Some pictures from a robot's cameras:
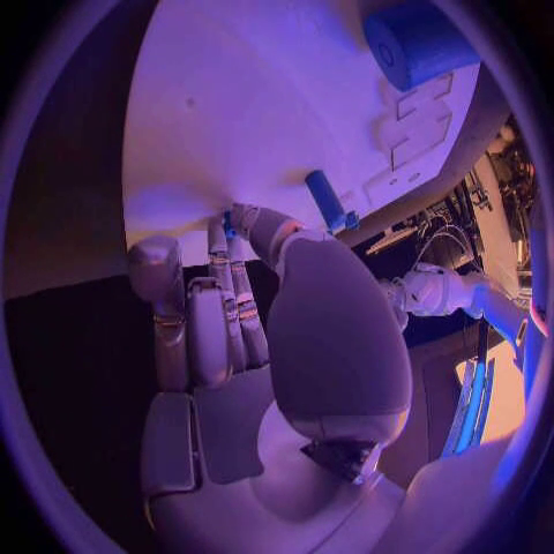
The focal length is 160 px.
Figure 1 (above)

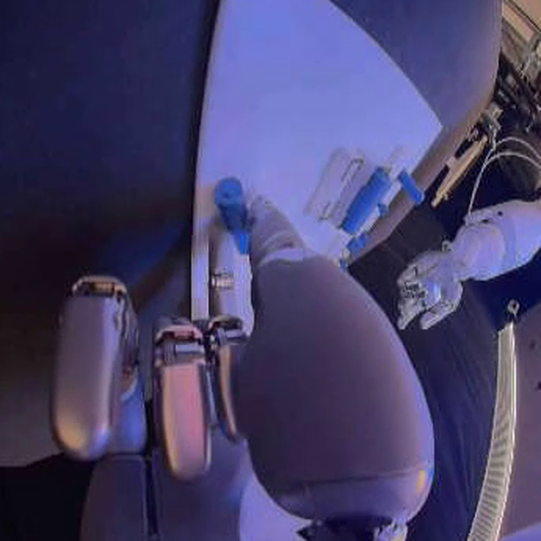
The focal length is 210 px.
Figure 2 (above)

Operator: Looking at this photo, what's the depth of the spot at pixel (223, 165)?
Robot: 11 cm or so.
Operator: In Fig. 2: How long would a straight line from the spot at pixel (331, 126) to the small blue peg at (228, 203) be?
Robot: Around 9 cm, point to point.
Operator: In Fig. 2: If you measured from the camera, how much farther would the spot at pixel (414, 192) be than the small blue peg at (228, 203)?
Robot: That's about 14 cm.
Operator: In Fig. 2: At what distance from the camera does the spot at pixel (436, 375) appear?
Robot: 101 cm.
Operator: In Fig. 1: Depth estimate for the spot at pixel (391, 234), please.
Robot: 126 cm.
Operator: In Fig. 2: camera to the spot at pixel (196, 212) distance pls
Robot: About 12 cm.
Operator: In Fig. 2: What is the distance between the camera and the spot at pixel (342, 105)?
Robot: It's about 13 cm away.
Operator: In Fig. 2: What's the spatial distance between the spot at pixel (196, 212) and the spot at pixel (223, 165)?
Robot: Roughly 3 cm in a straight line.
